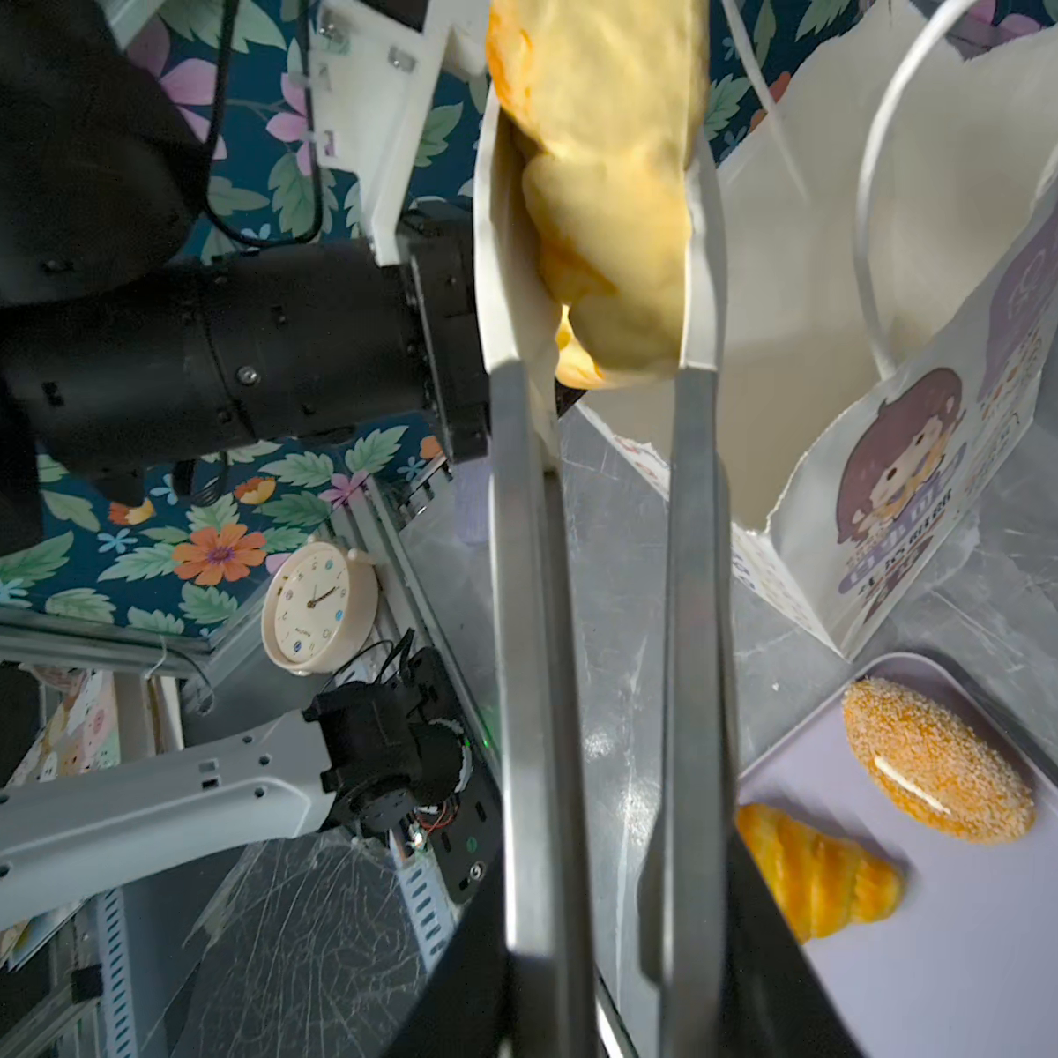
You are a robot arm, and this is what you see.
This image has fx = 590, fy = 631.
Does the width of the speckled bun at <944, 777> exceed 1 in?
Yes

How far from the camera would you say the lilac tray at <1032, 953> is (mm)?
Roughly 339 mm from the viewpoint.

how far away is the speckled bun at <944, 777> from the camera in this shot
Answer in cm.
33.9 cm, roughly.

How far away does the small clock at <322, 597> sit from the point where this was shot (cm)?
Approximately 61.0 cm.

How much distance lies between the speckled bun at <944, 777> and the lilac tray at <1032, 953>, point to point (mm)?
That's roughly 108 mm.

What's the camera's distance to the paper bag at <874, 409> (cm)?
I'd estimate 20.3 cm.

